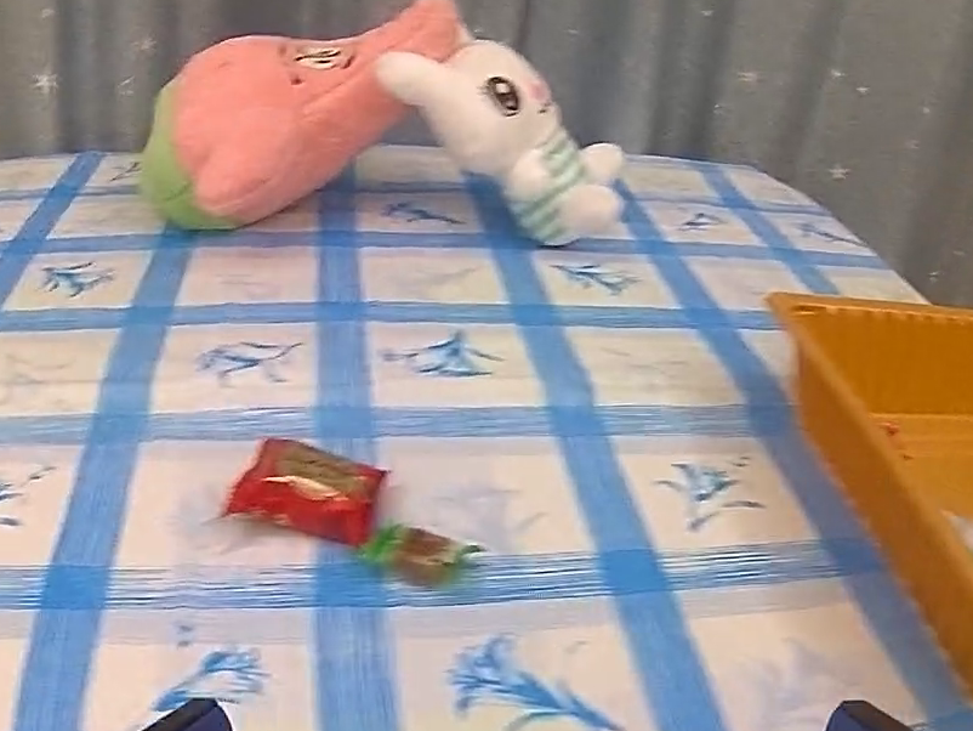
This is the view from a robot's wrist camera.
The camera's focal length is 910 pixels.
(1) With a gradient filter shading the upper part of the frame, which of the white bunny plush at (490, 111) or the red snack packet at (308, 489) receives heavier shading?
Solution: the white bunny plush
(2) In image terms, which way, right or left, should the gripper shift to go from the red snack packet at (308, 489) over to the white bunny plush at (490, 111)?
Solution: right
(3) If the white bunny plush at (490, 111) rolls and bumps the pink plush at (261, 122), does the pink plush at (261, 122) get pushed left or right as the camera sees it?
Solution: left
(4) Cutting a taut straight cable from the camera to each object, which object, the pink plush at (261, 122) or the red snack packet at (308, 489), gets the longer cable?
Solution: the pink plush
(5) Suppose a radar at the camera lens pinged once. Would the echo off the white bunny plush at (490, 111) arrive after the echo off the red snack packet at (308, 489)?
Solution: yes
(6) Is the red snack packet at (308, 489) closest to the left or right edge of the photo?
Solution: left
